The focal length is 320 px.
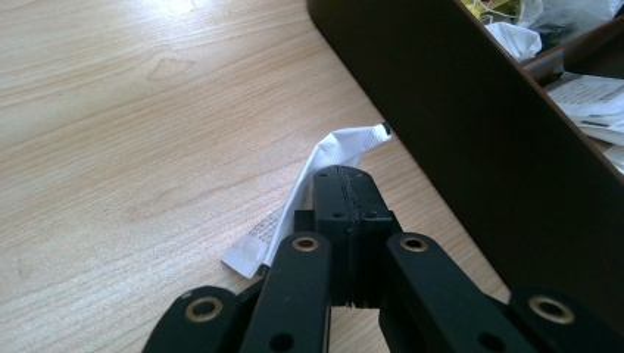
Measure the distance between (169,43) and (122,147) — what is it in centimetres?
5.7

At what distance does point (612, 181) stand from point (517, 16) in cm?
9.3

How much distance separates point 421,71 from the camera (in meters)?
0.12

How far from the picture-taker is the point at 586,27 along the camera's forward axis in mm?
148

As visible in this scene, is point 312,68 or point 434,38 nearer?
point 434,38

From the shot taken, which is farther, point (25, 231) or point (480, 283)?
point (480, 283)

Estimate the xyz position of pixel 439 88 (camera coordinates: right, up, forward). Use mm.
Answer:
(48, 33, 119)

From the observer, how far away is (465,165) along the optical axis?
12.4 centimetres

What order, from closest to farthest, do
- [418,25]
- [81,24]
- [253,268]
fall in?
1. [253,268]
2. [418,25]
3. [81,24]

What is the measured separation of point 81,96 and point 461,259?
6.78 inches

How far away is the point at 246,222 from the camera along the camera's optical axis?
0.12 m

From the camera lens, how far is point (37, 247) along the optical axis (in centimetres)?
10.6

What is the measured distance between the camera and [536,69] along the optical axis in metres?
0.13

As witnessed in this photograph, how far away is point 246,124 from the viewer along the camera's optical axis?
0.458 ft

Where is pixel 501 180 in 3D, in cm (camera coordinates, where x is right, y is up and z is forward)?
(6.8, -0.2, 11.3)

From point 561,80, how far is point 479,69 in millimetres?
110

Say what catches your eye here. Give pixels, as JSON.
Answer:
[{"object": "white sachet", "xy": [324, 158]}]

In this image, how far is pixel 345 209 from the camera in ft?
0.27
